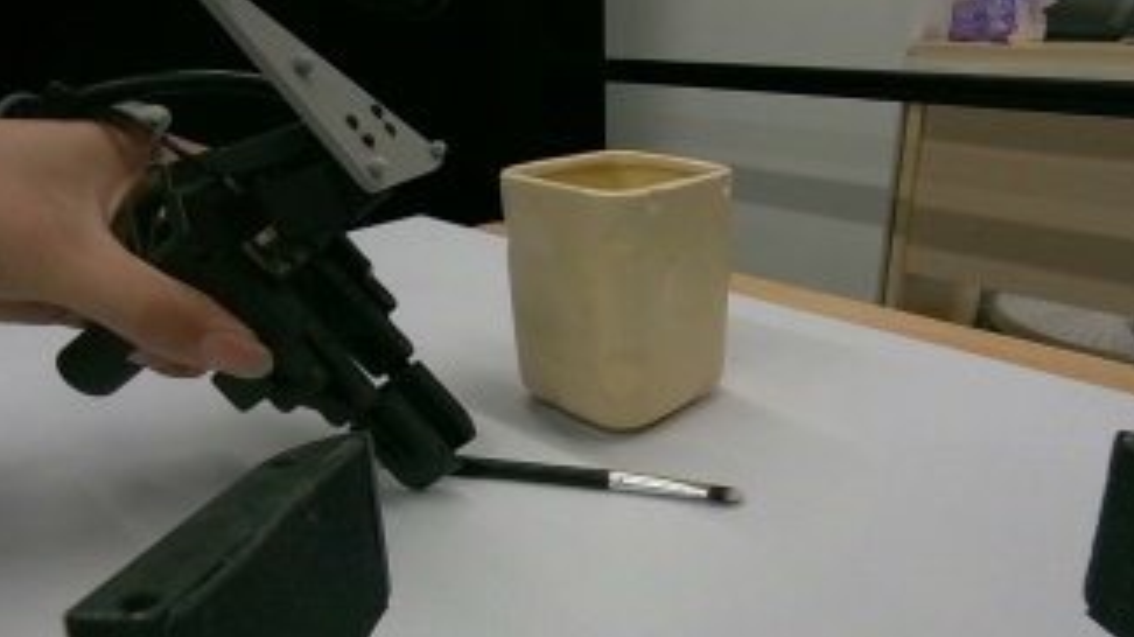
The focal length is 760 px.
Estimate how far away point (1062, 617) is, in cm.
24.0
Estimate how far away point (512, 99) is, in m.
1.419
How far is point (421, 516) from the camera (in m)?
0.289
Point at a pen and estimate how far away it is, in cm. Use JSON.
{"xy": [481, 467], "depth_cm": 31.4}
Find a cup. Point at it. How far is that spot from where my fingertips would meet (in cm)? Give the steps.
Where the fingertips would meet: pixel (727, 456), depth ≈ 11.2 cm
Cup: pixel (621, 215), depth ≈ 29.2 cm
Forward = object depth − fingertip depth = 29.2 − 11.2 = 18.0 cm
Right of the fingertips ≈ -2.6 cm
Down from the fingertips ≈ -8.2 cm
Total distance = √(forward² + right² + down²) = √(18.0² + (-2.6)² + (-8.2)²) = 19.9 cm
